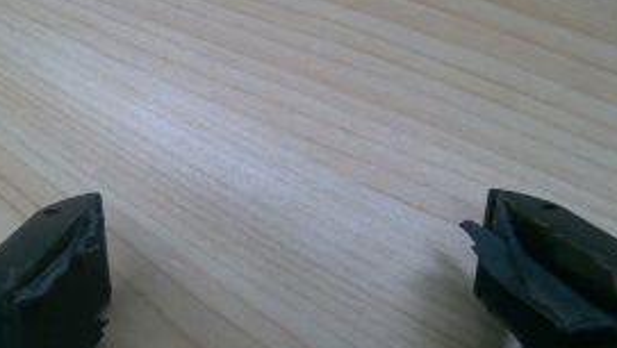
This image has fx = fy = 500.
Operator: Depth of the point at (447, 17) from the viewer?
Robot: approx. 15.0 cm
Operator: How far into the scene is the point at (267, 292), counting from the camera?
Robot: approx. 10.5 cm
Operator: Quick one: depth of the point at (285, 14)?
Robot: approx. 14.5 cm
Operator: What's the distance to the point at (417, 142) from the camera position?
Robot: approx. 12.7 cm
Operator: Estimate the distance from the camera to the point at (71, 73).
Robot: approx. 12.7 cm
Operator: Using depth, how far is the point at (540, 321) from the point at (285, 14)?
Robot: approx. 10.5 cm
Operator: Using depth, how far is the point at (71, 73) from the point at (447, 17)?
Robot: approx. 10.8 cm
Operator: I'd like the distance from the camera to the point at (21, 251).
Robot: approx. 6.5 cm
